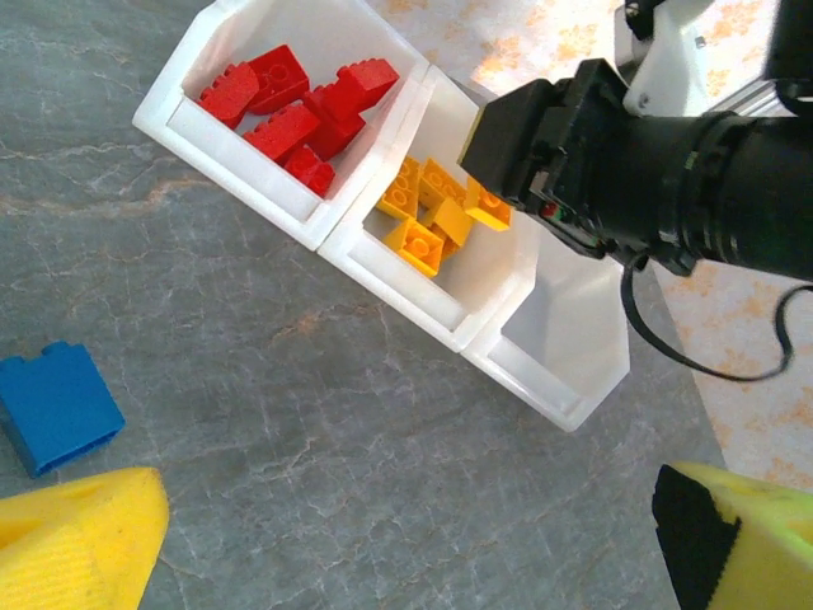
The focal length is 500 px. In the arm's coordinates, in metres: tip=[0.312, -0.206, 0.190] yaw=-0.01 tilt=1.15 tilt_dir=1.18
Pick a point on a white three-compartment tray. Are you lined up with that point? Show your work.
White three-compartment tray: pixel (175, 113)
Where the gripper would land if lowered straight down: (147, 560)
Gap right in the image ≈ -0.050 m (measured parallel to the ground, though from here the point appears right of the landing spot)
Gap up in the image ≈ 0.209 m
Image right, in the arm's axes = (cos(yaw), sin(yaw)) = (cos(-0.01), sin(-0.01)) = (1.000, -0.010)
Image up, in the arm's axes = (-sin(yaw), cos(yaw)) = (0.010, 1.000)
Move = gap right × image right + gap up × image up = -0.050 × (1.000, -0.010) + 0.209 × (0.010, 1.000) = (-0.048, 0.209) m
Target = tip + move = (0.312, -0.206) + (-0.048, 0.209) = (0.264, 0.003) m
Distance to move = √((-0.048)² + 0.209²) = 0.214 m
Lined up (within 0.02 m)? 0.214 ≥ 0.02, so no
